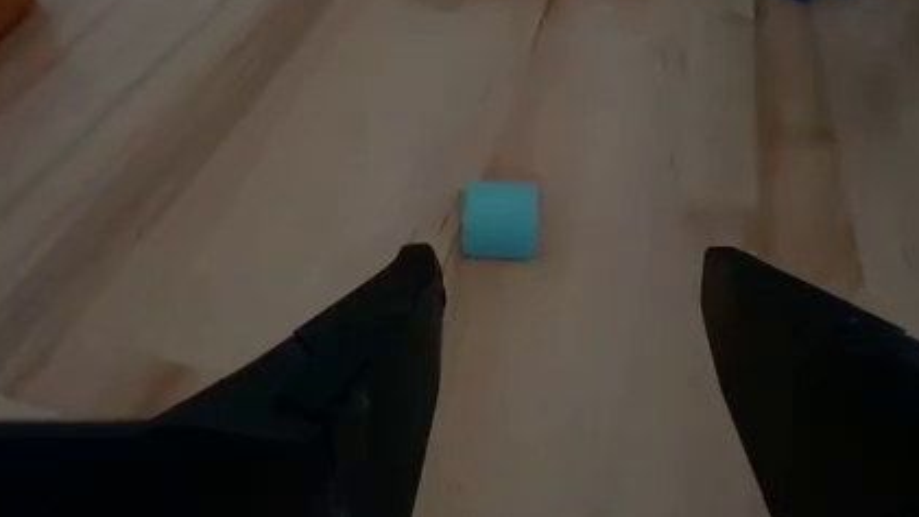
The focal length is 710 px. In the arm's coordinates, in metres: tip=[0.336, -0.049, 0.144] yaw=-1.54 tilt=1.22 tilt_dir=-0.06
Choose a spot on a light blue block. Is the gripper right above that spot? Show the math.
Light blue block: at (500, 223)
Where the gripper would land: below the image
Error right in the image: about 0.012 m
Error up in the image: about 0.129 m
Image right, in the arm's axes = (cos(yaw), sin(yaw)) = (cos(-1.54), sin(-1.54)) = (0.031, -1.000)
Image up, in the arm's axes = (-sin(yaw), cos(yaw)) = (1.000, 0.031)
Move = error right * image right + error up * image up = 0.012 * (0.031, -1.000) + 0.129 * (1.000, 0.031) = (0.129, -0.008) m
Target = tip + move = (0.336, -0.049) + (0.129, -0.008) = (0.465, -0.057) m
Distance to move = sqrt(0.129^2 + (-0.008)^2) = 0.129 m
Lined up (within 0.02 m)? 0.129 >= 0.02, so no
